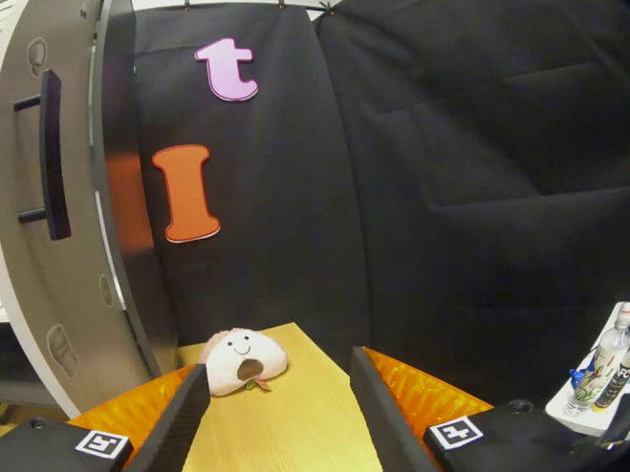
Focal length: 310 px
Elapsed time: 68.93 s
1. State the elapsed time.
68.93 s
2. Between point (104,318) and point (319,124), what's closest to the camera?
point (104,318)
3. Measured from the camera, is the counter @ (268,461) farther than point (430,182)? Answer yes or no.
no
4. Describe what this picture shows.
A gripper with orange-lined fingers points toward a smiling plush toy on a wooden surface, with a black curtain bearing two colourful letters behind it, a grey door with a black handle on the left and bottles on a white surface on the right.
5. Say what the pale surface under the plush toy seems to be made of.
Light-coloured wood
